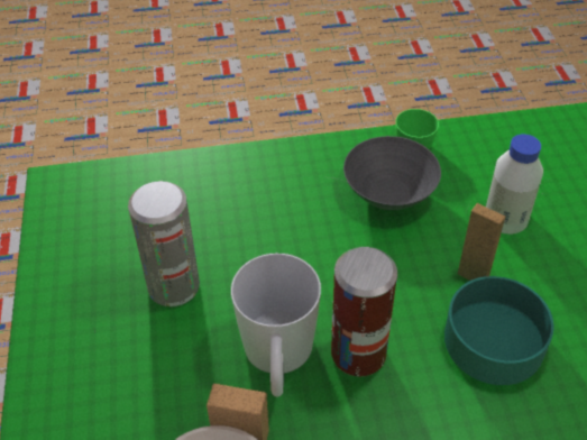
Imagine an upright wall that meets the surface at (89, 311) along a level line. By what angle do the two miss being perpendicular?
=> 0 degrees.
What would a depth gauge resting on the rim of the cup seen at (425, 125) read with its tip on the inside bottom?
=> 38 millimeters.
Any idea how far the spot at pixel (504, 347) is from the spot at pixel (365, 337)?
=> 158 millimeters.
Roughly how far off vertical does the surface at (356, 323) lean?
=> 0 degrees.
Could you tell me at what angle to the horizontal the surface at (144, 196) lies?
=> 0 degrees.
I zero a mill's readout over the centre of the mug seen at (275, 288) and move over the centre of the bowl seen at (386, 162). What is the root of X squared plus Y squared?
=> 232 millimeters.
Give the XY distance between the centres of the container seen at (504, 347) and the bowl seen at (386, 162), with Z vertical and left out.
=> 213 millimeters.
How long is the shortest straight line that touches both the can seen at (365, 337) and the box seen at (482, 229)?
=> 117 millimeters.
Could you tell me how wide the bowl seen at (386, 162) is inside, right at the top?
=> 105 millimeters.
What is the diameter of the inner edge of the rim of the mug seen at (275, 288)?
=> 77 millimeters.
